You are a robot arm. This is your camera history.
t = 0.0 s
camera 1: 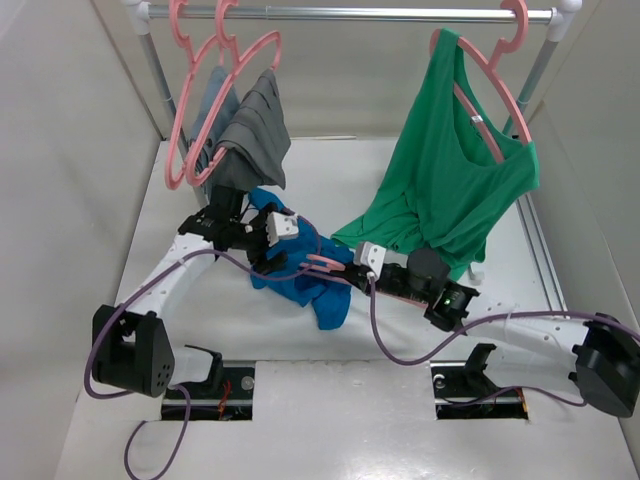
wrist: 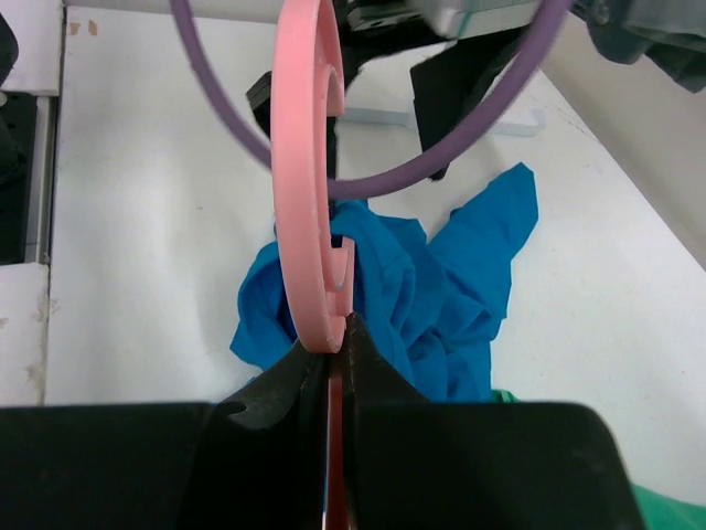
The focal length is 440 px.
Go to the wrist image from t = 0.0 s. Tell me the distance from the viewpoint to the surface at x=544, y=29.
The camera is 129 mm from the surface at x=544, y=29.
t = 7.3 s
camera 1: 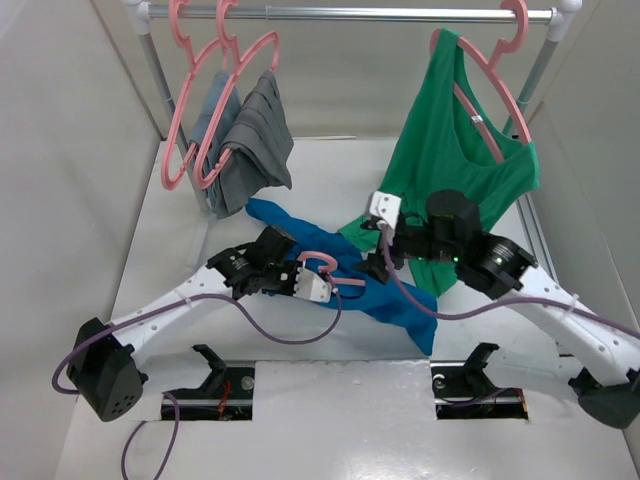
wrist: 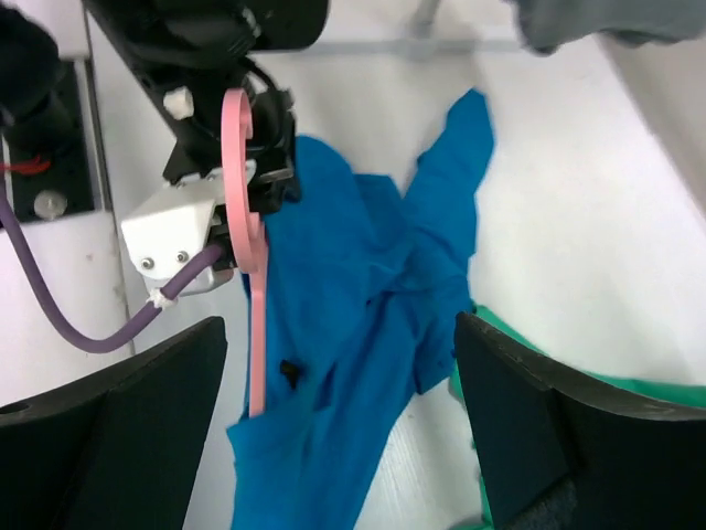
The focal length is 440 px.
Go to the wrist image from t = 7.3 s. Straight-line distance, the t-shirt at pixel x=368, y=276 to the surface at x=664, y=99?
Looks like 544 mm.
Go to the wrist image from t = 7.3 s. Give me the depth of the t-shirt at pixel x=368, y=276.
403 mm from the camera.
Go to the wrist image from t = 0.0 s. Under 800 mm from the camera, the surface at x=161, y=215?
yes
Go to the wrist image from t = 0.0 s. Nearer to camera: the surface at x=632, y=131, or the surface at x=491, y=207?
I'd say the surface at x=491, y=207.
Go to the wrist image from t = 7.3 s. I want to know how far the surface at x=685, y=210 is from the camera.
571 mm or so.
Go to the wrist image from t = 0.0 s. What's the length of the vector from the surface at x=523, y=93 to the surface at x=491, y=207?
approx 329 mm
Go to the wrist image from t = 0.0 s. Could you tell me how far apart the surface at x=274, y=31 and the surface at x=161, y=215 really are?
Approximately 357 mm.
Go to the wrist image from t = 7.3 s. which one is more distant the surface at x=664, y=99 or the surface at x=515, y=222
It would be the surface at x=664, y=99.
